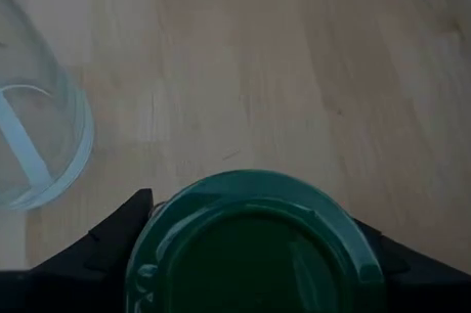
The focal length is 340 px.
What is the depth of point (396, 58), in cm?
19.0
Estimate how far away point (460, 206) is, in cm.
16.4
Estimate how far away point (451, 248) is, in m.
0.159
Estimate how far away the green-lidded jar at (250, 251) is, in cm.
6.5
